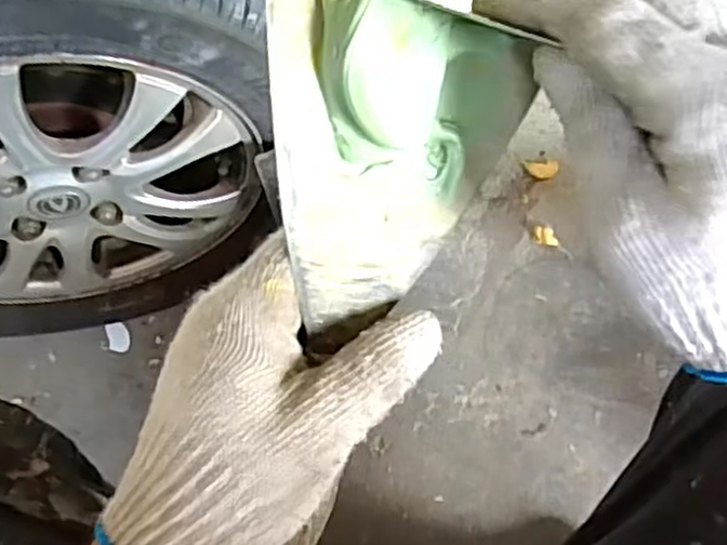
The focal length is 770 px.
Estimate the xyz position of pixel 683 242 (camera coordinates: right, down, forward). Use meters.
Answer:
(0.092, -0.009, 0.217)

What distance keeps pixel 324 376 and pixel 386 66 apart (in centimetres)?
10.1

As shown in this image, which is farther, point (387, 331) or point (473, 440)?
point (473, 440)

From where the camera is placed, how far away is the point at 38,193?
702mm

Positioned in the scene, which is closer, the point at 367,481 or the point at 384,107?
the point at 384,107

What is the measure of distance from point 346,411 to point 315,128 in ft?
0.304

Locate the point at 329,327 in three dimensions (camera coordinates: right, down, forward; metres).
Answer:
(-0.012, 0.020, 0.276)

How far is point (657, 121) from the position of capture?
211 millimetres

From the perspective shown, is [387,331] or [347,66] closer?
[347,66]

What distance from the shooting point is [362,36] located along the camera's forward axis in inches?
8.89

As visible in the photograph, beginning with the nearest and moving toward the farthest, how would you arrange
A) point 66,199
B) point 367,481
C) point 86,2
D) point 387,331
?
point 387,331, point 86,2, point 66,199, point 367,481

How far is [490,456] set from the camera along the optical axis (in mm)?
866

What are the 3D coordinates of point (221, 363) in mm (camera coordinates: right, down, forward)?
(-45, 29, 248)

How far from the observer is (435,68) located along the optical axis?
24.2 cm

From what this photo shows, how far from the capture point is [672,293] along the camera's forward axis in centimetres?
22.9

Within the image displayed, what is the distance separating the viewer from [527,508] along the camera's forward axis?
33.08 inches

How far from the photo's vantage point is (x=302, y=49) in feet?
0.773

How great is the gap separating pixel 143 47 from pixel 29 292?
1.339ft

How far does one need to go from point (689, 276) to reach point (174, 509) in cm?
17.0

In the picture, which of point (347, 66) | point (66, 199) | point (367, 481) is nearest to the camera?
point (347, 66)

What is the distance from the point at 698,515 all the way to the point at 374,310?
0.296 meters

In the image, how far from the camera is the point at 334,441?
249 mm

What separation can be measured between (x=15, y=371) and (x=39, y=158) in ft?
1.328
